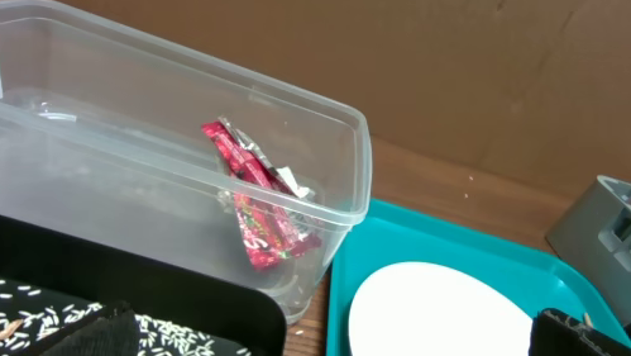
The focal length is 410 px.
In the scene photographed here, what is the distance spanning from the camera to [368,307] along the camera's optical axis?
0.299 metres

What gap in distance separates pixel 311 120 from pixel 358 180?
12.2cm

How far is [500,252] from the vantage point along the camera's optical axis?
453mm

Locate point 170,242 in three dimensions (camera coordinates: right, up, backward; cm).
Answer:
(-9.1, -4.1, -26.3)

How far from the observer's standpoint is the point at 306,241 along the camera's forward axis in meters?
0.252

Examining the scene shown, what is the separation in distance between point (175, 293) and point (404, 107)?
448 mm

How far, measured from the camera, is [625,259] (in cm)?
42.1

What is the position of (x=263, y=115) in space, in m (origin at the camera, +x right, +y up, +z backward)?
(-0.049, 0.059, -0.398)

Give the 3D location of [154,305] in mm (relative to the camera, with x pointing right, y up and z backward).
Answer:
(-100, -80, -260)

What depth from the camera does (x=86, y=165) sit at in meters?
0.239

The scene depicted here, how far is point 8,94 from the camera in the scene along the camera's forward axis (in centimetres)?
36.9

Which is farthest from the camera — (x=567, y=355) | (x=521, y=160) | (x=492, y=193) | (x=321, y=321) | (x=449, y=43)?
(x=521, y=160)

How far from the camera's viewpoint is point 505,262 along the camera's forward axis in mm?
447

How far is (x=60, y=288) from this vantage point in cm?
25.9

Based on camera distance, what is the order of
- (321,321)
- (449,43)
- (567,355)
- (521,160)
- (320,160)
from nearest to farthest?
1. (567,355)
2. (321,321)
3. (320,160)
4. (449,43)
5. (521,160)

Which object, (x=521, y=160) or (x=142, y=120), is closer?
(x=142, y=120)

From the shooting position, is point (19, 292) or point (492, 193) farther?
point (492, 193)

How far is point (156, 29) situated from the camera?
0.568 metres

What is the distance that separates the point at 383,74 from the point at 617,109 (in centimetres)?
36.2

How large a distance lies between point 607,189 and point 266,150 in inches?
15.80

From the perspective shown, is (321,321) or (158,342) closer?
(158,342)

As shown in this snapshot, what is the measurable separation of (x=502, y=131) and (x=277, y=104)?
39.6 centimetres

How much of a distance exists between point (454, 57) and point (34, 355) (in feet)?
1.917
